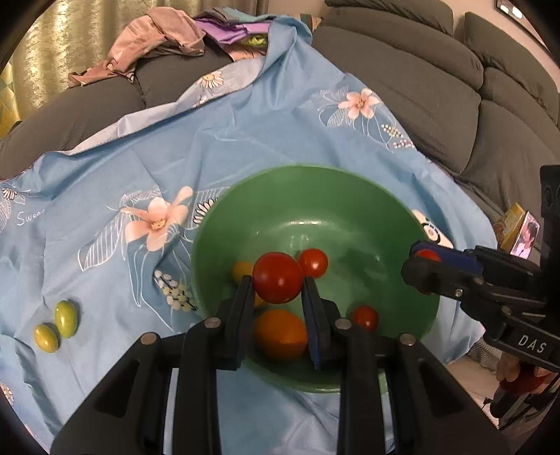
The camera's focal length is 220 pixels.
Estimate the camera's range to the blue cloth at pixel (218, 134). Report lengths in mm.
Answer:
It's 381 millimeters away.
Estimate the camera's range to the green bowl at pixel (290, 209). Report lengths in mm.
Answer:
It's 237 millimeters away.
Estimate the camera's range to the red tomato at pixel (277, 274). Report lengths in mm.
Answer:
It's 107 millimeters away.
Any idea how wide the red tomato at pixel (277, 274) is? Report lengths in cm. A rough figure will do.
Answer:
About 3 centimeters, judging by the image.
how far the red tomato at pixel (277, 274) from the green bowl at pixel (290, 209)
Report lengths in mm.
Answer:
I'd say 138 millimeters.
